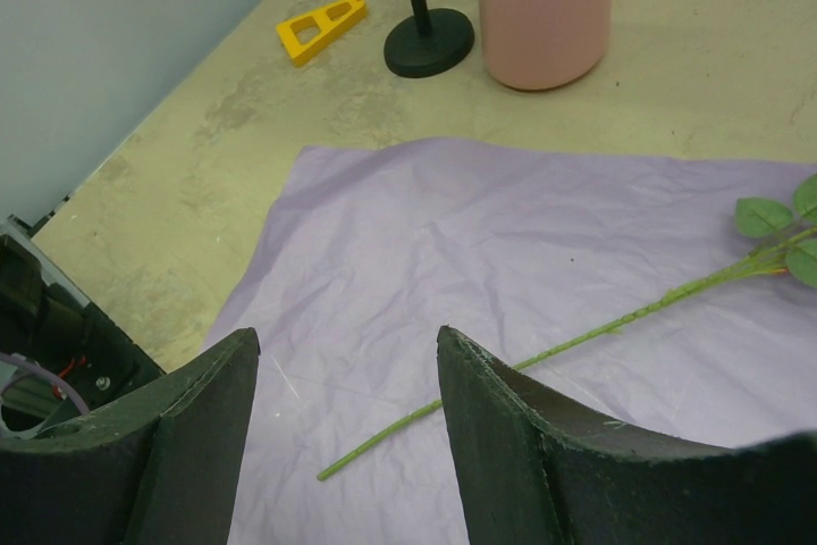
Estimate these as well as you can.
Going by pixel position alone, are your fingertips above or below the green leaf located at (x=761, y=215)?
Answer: below
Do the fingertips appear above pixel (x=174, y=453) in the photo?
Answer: yes
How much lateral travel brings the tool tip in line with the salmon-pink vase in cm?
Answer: 18.6 right
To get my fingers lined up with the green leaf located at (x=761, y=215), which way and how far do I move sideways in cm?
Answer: 29.5 right
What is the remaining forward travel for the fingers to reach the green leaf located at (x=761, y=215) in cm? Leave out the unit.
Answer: 18.6
